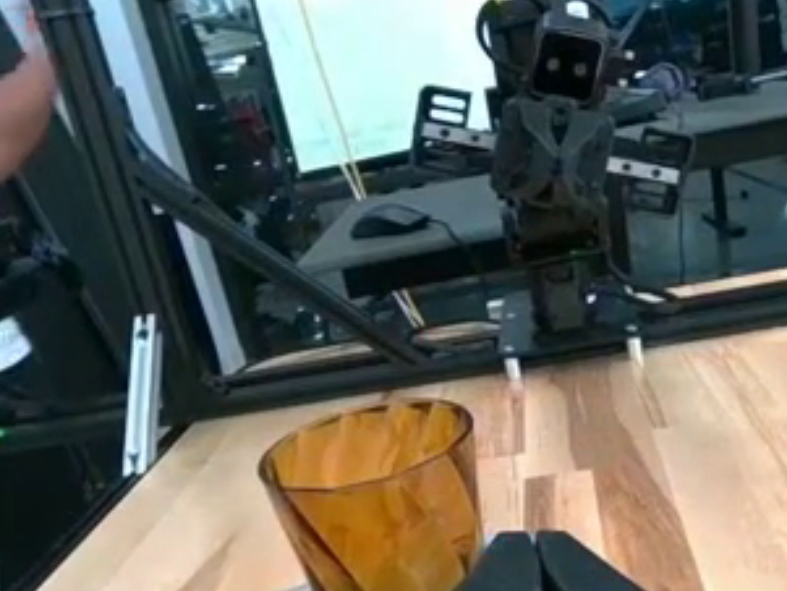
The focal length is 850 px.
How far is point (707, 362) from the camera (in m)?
0.69
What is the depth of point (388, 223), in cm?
123.4
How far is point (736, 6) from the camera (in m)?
2.86
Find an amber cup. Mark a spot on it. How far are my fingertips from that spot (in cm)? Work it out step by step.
Where the fingertips would meet: pixel (538, 566), depth ≈ 10.9 cm
Amber cup: pixel (372, 485), depth ≈ 31.2 cm
Forward = object depth − fingertip depth = 31.2 − 10.9 = 20.3 cm
Right of the fingertips ≈ -4.1 cm
Down from the fingertips ≈ 0.5 cm
Straight-line distance = √(forward² + right² + down²) = √(20.3² + (-4.1)² + 0.5²) = 20.7 cm
